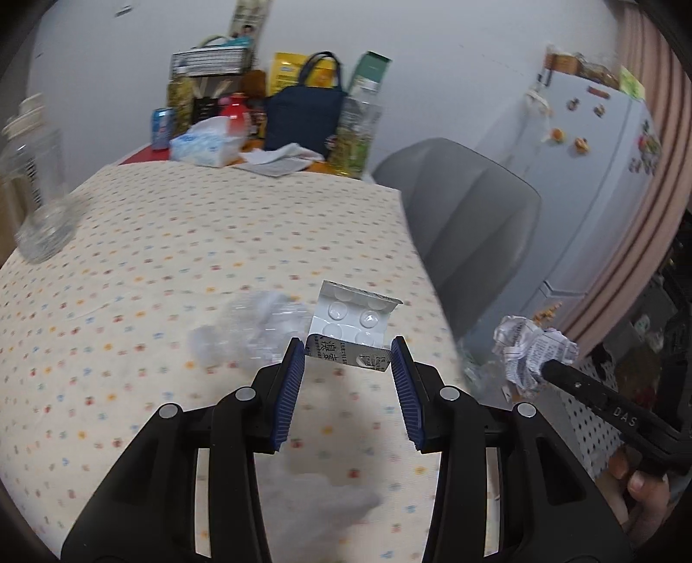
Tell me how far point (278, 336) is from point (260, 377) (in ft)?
0.350

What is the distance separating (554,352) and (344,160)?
54.0 centimetres

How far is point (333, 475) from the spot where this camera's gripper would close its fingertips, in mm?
105

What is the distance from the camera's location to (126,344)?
16.9 centimetres

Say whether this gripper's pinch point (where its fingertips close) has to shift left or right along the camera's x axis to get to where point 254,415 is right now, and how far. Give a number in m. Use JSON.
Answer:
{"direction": "left", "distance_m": 0.027}

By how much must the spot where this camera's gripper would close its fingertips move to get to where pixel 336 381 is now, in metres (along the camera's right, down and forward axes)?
(-0.008, 0.051, 0.078)

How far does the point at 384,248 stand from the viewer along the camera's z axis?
38.0 centimetres

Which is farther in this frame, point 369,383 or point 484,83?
point 484,83

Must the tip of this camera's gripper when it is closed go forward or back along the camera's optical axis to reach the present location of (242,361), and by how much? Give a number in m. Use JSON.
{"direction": "forward", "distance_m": 0.068}

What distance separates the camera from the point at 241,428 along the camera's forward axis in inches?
2.38

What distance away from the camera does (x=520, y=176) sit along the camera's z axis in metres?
0.860

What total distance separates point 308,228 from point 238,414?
0.327m

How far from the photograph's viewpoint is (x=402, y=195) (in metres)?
0.705

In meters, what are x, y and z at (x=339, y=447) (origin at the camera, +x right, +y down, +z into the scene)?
(-0.005, 0.124, 0.166)

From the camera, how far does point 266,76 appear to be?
674mm

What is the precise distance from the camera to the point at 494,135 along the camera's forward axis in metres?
0.898

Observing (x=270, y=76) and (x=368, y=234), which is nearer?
(x=368, y=234)

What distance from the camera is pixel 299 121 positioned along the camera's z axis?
0.548 metres

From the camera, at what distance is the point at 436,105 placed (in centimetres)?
83.1

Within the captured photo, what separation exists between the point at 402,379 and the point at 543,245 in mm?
1066

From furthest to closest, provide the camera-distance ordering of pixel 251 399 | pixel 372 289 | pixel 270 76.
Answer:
pixel 270 76 > pixel 372 289 > pixel 251 399

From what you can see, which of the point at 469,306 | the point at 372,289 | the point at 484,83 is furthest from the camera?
the point at 484,83

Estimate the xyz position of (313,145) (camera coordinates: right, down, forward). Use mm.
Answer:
(-79, -320, 589)

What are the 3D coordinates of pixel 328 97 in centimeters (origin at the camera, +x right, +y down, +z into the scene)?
(-4.2, -42.3, 52.4)

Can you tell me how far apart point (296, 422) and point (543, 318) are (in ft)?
3.772

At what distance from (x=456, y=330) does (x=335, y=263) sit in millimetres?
379

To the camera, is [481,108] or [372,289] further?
[481,108]
